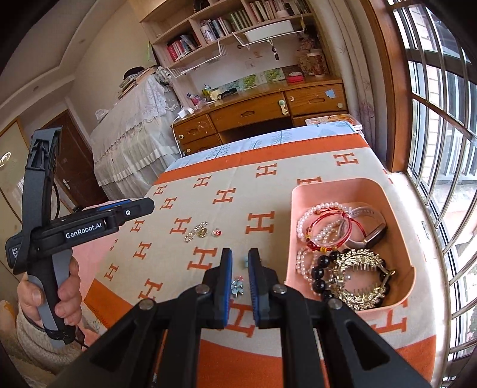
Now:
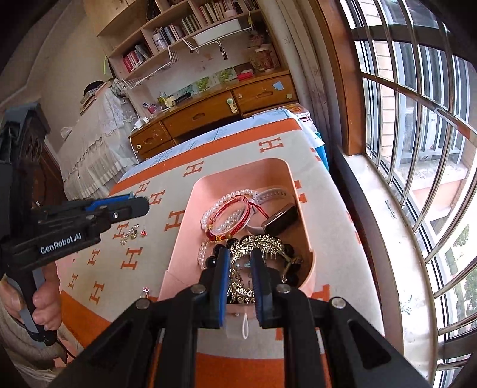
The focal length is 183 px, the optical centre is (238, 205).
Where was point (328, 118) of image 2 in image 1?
[374, 132]
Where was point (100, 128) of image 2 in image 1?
[141, 114]
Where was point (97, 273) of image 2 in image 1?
[150, 269]
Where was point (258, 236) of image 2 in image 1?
[360, 250]
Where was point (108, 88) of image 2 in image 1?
[151, 74]
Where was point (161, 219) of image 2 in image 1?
[237, 220]
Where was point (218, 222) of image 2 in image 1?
[313, 232]
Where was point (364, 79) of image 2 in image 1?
[414, 100]
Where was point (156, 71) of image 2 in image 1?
[204, 63]
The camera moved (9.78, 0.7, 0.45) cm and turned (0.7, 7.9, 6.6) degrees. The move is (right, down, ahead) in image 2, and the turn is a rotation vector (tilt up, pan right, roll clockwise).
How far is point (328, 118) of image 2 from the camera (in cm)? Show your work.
In image 1: (374, 132)
Lens distortion: too large to triangulate
Depth ≈ 85.3 cm
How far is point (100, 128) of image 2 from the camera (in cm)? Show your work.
In image 1: (141, 114)
Lens distortion: too large to triangulate
Depth ≈ 110.1 cm
